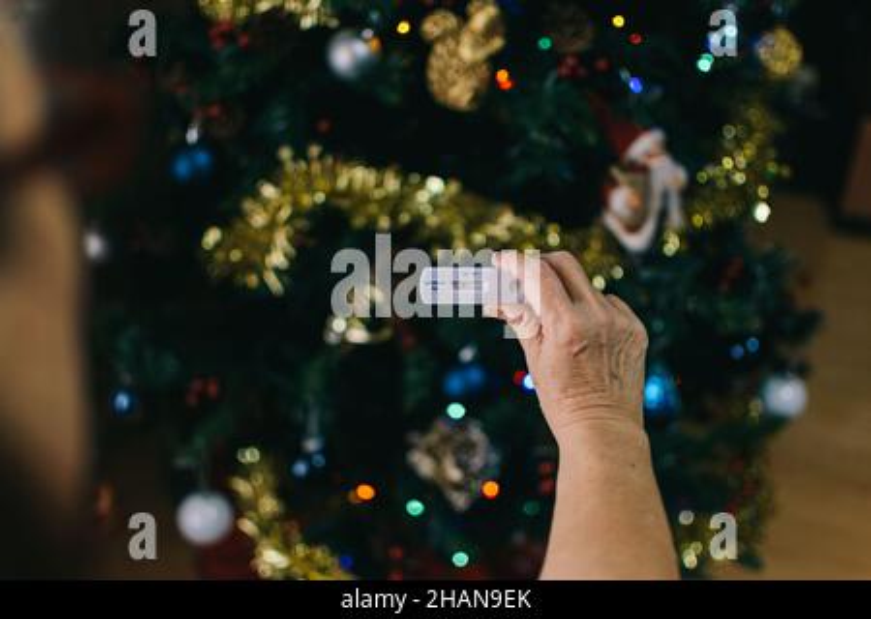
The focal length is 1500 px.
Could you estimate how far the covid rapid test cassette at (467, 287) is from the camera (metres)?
Approximately 0.93 metres.
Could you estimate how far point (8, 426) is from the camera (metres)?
Approximately 1.51 metres.
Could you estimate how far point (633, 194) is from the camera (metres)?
Approximately 1.32 metres.
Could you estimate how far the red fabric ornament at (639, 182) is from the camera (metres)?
Approximately 1.33 metres.
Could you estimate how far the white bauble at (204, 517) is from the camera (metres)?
Approximately 1.46 metres.
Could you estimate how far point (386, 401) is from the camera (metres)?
Approximately 1.59 metres.
